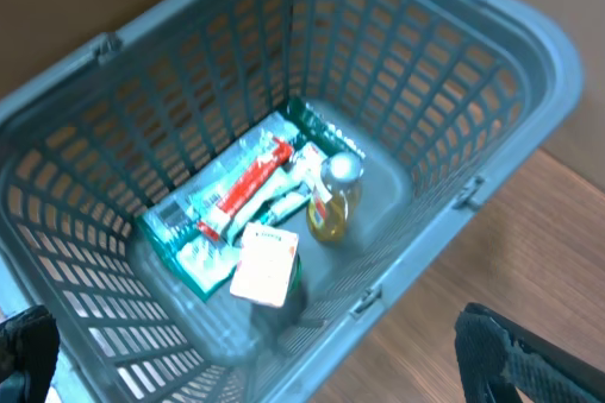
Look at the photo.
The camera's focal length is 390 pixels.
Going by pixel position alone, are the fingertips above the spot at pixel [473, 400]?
Yes.
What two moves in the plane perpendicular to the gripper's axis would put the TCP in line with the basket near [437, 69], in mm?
Move 178 mm right and 11 mm up.
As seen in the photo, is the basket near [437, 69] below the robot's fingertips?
No.
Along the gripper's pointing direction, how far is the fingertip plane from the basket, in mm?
Roughly 326 mm ahead of the tips.
